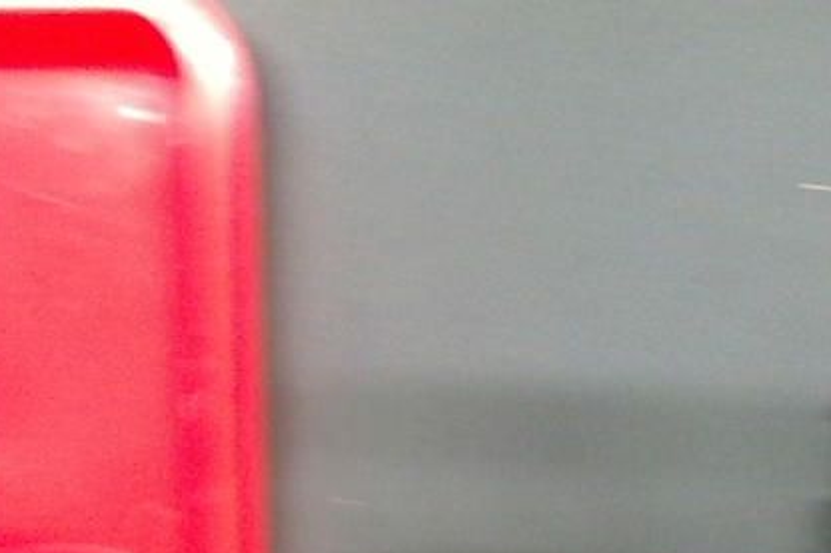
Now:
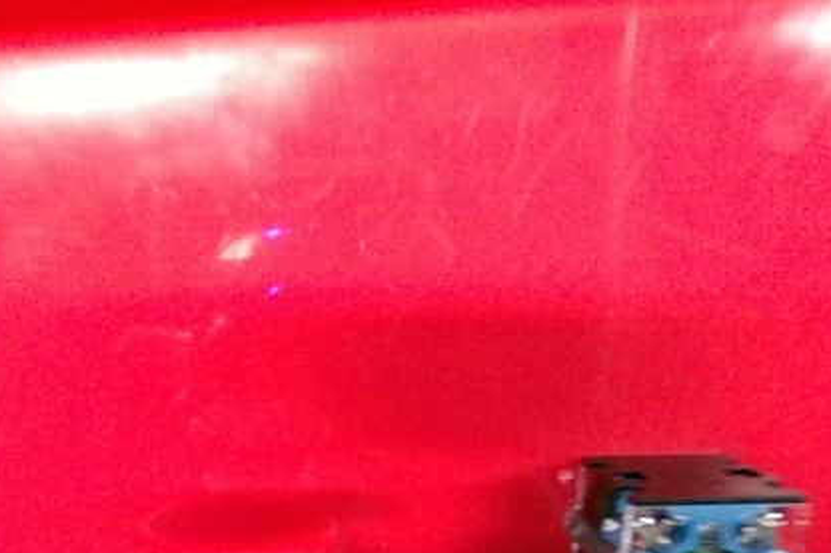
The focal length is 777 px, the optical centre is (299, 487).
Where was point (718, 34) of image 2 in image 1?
[13, 82]
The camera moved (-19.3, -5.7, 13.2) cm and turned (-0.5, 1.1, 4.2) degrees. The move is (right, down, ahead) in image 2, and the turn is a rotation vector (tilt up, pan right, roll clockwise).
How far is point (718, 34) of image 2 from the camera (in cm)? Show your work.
Match in image 1: (13, 82)
Lens distortion: small
Without the rotation = (13, 82) rotated by (0.5, -1.1, -4.2) degrees = (-35, 93)
Disparity in x = -35 - 718 = -753 px
Pixels from centre = -35 - 299 = -334 px
Depth = (focal length * move right - pixels from centre * move ahead) / disparity = (777 * (-19.3) - (-334) * 13.2) / (-753) = (-14996.1 - (-4408.8)) / (-753) = -10587.3 / (-753) = 14.1 cm
